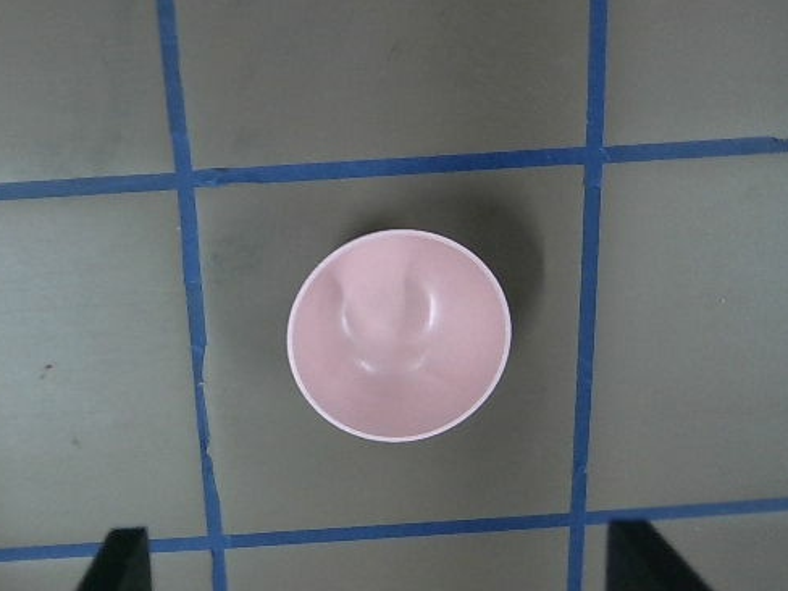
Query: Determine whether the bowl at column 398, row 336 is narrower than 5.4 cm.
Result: Nope.
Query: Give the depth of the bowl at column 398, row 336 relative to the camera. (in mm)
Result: Approx. 448 mm.
